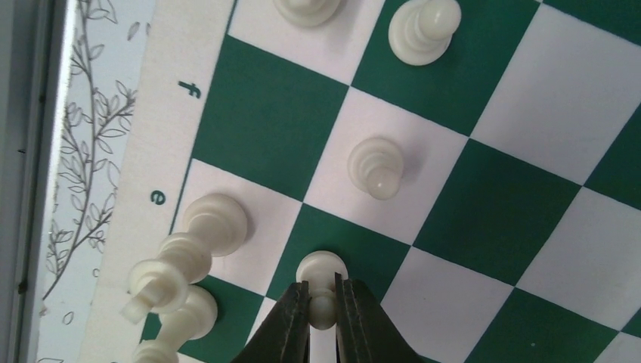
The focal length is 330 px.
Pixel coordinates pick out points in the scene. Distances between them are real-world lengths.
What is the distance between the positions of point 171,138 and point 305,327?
0.067 metres

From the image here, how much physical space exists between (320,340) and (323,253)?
3.7 centimetres

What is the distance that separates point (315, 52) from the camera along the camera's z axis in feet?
0.290

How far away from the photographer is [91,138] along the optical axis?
0.330 ft

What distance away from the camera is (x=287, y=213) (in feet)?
0.335

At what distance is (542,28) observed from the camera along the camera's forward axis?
83 mm

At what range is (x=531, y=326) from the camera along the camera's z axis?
0.108 m

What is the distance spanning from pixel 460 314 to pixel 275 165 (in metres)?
0.079

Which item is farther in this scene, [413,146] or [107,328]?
[107,328]

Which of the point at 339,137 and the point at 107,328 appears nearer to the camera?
the point at 339,137

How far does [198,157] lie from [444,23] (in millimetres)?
75

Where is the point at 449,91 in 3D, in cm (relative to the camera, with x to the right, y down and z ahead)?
(3.5, -2.6, 8.9)

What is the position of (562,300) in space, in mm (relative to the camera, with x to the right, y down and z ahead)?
(78, 38, 104)

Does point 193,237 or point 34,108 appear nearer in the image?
point 193,237

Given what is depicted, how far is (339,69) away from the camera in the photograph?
8.9 centimetres

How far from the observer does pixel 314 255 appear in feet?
0.327

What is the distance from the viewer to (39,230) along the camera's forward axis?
0.428ft

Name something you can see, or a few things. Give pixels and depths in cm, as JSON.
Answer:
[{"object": "white pawn", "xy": [322, 273], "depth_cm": 9.5}]
